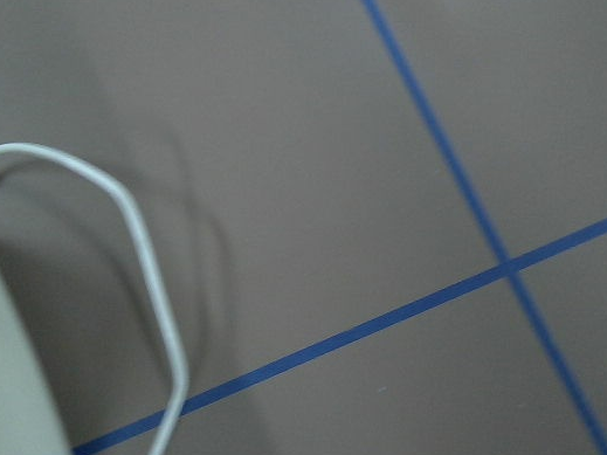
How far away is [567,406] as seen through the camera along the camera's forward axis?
16.92 inches

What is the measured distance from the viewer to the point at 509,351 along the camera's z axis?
435mm

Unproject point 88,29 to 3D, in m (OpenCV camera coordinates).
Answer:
(-0.191, -0.176, 0.474)

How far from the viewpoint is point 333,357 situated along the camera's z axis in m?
0.443

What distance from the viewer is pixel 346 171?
0.455m

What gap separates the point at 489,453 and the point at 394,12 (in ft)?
1.210

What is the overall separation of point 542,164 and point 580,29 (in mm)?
120

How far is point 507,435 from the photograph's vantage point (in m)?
0.431

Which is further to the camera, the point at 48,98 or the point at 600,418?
the point at 48,98

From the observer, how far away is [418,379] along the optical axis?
439 millimetres

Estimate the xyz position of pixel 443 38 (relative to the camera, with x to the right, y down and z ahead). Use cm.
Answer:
(11.9, -16.0, 46.1)

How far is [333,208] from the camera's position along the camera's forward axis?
45.3 centimetres

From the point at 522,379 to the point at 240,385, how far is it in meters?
0.223

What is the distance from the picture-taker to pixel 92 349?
44.2cm

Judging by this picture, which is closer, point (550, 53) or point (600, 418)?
point (600, 418)

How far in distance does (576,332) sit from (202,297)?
0.298 m

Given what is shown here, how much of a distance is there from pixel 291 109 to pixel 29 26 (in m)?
0.249

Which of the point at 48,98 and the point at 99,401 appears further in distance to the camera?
the point at 48,98

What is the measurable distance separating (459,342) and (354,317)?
0.084 meters

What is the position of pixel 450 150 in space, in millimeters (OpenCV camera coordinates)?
(122, -64, 453)

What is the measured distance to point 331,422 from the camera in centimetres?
44.0
